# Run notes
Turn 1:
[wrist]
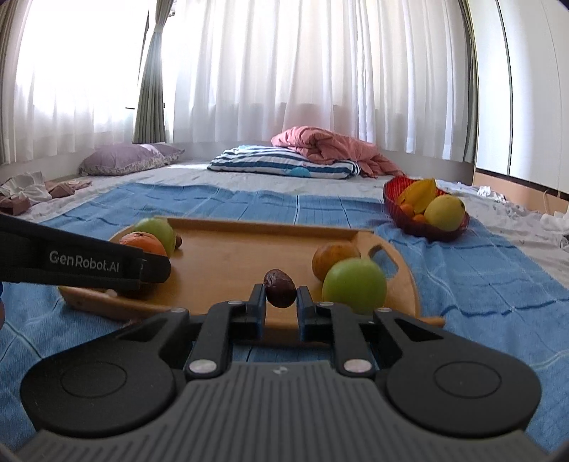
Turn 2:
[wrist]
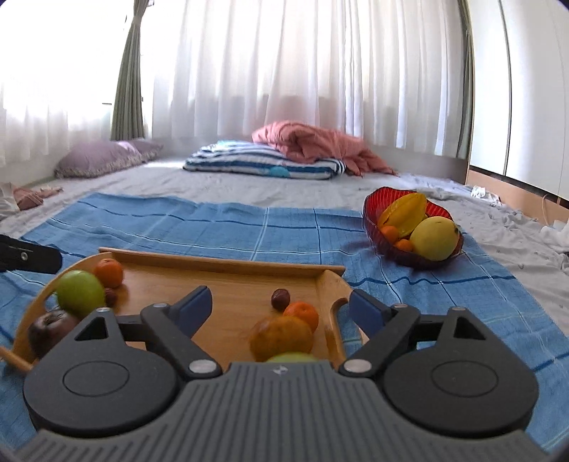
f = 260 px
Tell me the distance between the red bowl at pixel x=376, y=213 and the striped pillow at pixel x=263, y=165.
Going straight from the red bowl at pixel x=376, y=213 to the striped pillow at pixel x=263, y=165 covers 26.9 in.
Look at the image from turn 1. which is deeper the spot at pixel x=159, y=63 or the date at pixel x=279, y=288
Of the pair the spot at pixel x=159, y=63 and the date at pixel x=279, y=288, the one farther out is the spot at pixel x=159, y=63.
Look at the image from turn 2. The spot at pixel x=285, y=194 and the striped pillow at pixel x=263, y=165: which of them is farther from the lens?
Between the striped pillow at pixel x=263, y=165 and the spot at pixel x=285, y=194, the one that lies farther from the camera is the striped pillow at pixel x=263, y=165.
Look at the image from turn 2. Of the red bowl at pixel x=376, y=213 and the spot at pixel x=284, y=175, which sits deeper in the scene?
Comparing how far the red bowl at pixel x=376, y=213 and the spot at pixel x=284, y=175 are from the camera, the farther is the spot at pixel x=284, y=175.
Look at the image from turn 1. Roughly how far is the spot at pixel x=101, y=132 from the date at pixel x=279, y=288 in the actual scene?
The segment joining the spot at pixel x=101, y=132 and the date at pixel x=279, y=288 has a length of 65.1 in.
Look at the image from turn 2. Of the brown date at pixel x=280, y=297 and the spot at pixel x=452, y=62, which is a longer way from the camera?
Of the two, the brown date at pixel x=280, y=297 and the spot at pixel x=452, y=62, the farther is the spot at pixel x=452, y=62.
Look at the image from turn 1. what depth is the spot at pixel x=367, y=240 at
Looking through the camera, the spot at pixel x=367, y=240 is about 15.1 in away.
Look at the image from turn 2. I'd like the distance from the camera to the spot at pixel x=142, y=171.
Measured from the camera, the spot at pixel x=142, y=171 is 46.2 in away.
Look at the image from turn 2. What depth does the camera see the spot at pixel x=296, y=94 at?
The depth of the spot at pixel x=296, y=94 is 59.1 in.
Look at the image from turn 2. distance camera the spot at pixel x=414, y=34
The spot at pixel x=414, y=34 sits 48.8 in from the camera.
